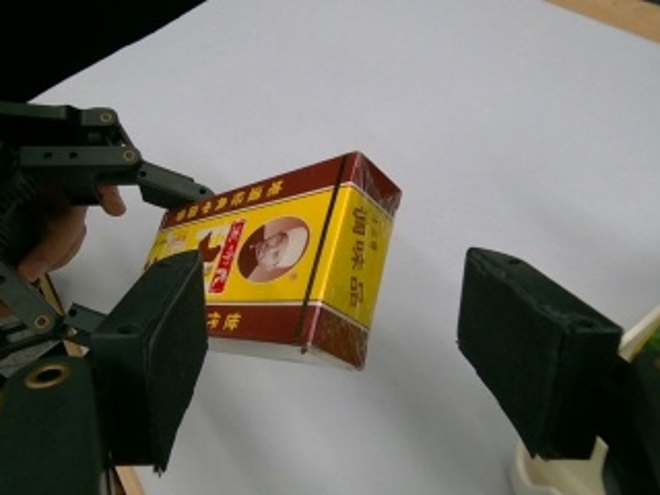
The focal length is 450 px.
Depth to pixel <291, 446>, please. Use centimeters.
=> 25.5 cm, roughly.
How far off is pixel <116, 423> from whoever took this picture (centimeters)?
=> It's about 6.7 cm away.
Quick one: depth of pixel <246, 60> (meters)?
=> 0.455 m from the camera.
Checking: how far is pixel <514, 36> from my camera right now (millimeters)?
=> It's about 418 mm away.
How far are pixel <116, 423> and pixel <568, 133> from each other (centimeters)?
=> 37.3 cm or so.
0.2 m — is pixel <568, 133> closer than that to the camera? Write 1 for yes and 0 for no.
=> 0
